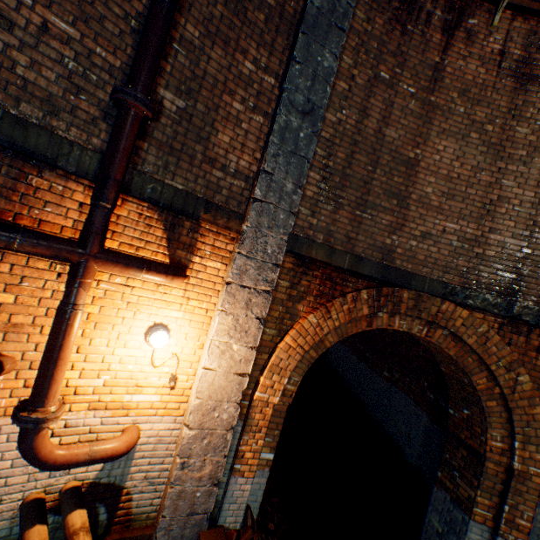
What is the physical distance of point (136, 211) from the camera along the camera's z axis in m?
3.11

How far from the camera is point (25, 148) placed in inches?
93.7

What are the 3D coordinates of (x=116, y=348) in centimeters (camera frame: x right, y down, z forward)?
(-176, 90, 319)

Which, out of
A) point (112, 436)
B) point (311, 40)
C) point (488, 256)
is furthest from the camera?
point (488, 256)

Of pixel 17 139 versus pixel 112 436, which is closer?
pixel 17 139

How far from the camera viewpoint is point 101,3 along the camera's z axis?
2648mm

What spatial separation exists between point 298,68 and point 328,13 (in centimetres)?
93

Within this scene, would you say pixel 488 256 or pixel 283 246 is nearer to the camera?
pixel 283 246

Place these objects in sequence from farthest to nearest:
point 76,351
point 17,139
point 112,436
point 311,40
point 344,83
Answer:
point 344,83, point 311,40, point 112,436, point 76,351, point 17,139

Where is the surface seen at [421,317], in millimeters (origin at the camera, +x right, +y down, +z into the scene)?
(2429, 769, 4485)

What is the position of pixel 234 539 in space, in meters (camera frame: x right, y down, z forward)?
(-0.51, 3.81, 3.92)

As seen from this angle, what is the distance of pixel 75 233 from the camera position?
9.19 feet

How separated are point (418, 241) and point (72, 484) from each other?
5613mm

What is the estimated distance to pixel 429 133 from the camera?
461 centimetres

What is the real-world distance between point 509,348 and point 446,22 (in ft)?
17.7

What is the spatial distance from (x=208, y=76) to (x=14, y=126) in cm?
209

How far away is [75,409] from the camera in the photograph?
3024mm

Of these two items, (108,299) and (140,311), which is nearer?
(108,299)

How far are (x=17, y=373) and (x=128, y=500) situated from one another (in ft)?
7.04

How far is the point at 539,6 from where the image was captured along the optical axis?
4.63 meters

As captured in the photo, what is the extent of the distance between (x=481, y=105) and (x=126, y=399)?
6.90 metres

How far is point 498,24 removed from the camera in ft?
15.5

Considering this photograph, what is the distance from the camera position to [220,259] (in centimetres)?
371
